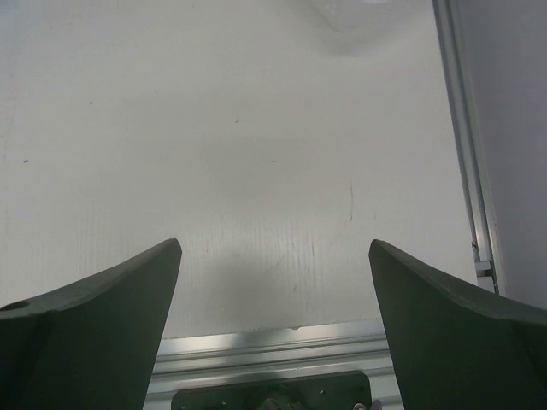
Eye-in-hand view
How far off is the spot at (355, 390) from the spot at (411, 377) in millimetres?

approx 277 mm

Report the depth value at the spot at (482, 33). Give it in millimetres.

Approximately 421 mm.

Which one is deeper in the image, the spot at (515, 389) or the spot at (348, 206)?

It's the spot at (348, 206).

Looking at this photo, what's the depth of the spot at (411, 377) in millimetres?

104 mm, roughly.

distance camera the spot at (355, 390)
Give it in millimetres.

The depth is 343 mm.

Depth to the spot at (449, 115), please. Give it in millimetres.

401 mm from the camera.

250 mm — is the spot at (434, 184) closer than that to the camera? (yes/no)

no

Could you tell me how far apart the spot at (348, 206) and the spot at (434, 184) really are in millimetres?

approx 107 mm

